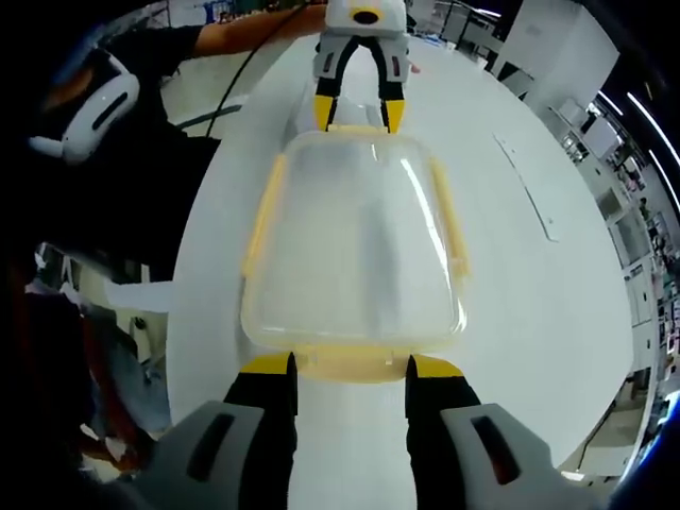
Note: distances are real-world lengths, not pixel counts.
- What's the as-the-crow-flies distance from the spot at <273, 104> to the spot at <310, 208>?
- 11.8 inches
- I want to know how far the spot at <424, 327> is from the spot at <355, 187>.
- 6.1 inches
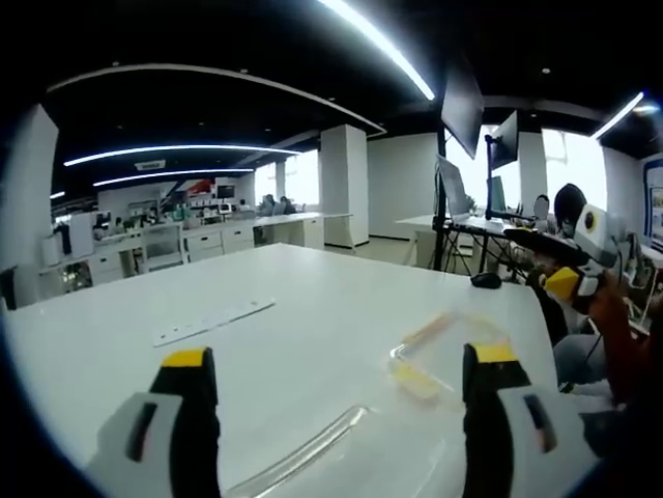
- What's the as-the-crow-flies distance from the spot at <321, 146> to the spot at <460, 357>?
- 186.6 inches
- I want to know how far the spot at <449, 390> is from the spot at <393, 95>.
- 154.0 inches
